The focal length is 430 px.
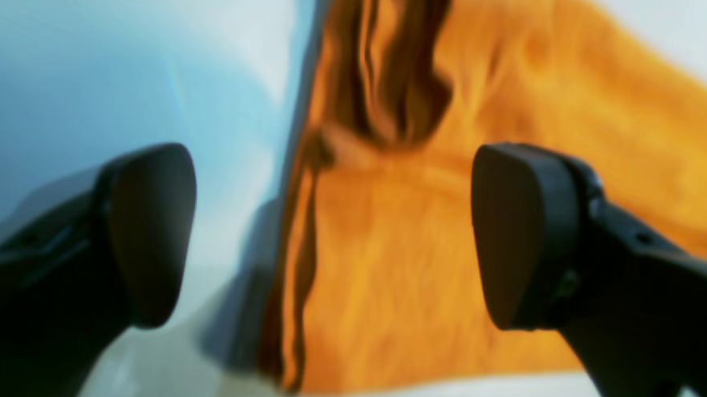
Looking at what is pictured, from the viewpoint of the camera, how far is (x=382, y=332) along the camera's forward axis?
16.2 cm

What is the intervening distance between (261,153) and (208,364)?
0.07m

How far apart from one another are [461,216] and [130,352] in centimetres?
12.4

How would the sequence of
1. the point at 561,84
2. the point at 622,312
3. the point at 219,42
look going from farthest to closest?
1. the point at 561,84
2. the point at 219,42
3. the point at 622,312

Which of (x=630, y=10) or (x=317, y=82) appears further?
(x=630, y=10)

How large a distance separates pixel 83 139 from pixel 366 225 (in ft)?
0.30

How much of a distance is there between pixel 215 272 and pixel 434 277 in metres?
0.08

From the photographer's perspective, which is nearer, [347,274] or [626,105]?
[347,274]

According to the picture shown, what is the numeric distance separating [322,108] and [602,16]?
0.14m

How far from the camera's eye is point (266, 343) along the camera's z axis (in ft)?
0.47

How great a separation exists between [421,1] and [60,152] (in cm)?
12.2

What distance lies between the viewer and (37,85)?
11.2 centimetres

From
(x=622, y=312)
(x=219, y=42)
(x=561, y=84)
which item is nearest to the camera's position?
(x=622, y=312)

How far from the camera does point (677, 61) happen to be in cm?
22.8

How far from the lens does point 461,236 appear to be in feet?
0.57

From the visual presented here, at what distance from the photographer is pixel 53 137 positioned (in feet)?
0.38

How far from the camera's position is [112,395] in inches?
4.90

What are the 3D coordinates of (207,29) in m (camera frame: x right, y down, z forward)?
(-0.044, -0.051, 0.130)

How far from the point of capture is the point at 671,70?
22.1 centimetres

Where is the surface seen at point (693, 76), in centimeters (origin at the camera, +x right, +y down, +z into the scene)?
(17.8, -6.4, 23.0)

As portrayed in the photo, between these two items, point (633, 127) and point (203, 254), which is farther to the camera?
point (633, 127)

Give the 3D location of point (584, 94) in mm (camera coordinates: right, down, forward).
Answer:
(104, -47, 198)

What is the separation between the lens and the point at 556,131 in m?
0.19
